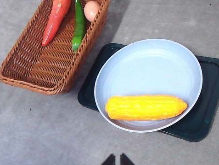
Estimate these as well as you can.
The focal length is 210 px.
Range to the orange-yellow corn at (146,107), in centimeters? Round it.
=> 34 cm
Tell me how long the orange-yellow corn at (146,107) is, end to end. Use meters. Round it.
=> 0.14 m
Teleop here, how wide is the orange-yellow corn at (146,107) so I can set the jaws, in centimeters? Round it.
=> 4 cm
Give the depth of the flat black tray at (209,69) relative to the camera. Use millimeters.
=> 381 mm
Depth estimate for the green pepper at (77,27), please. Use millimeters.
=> 485 mm
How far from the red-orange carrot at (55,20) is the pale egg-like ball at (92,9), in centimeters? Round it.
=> 10 cm
